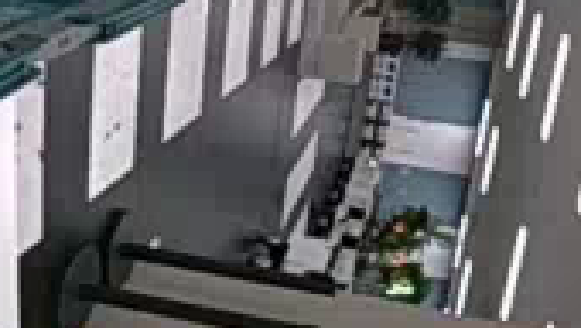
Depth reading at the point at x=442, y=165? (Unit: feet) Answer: 44.9 ft from the camera.
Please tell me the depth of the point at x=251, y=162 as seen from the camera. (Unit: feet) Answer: The depth is 17.6 ft.
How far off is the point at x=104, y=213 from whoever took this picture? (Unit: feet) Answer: The point at x=104, y=213 sits about 9.2 ft away.
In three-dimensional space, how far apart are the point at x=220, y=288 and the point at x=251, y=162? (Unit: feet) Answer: Roughly 7.3 ft.
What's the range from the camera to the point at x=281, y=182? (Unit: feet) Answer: 23.0 ft or so.
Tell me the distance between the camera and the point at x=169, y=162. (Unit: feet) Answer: The depth is 11.4 ft.
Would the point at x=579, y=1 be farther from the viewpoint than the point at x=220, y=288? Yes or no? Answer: Yes
